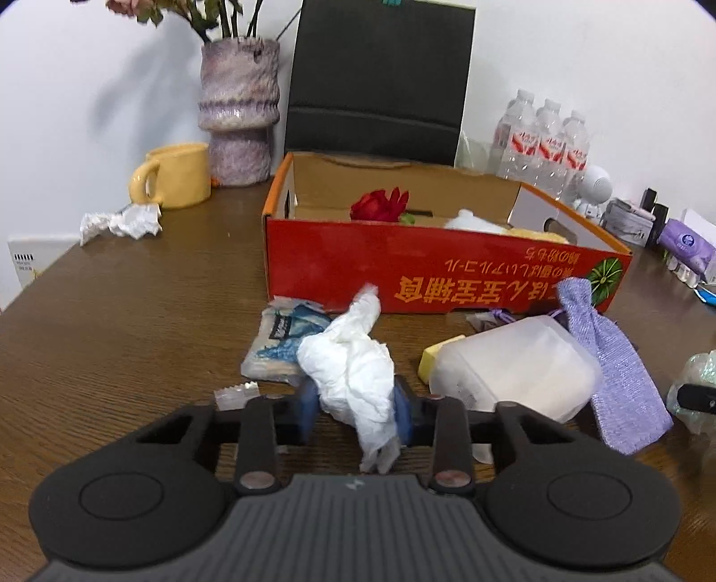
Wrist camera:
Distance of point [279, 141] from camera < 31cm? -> No.
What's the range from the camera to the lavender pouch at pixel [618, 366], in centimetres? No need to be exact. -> 18cm.
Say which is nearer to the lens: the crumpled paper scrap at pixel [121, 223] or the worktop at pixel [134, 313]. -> The worktop.
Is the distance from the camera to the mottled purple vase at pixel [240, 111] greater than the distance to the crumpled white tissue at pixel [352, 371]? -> Yes.
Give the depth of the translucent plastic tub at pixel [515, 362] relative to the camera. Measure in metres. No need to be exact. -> 0.15m.
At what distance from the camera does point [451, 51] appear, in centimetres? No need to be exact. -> 36cm.
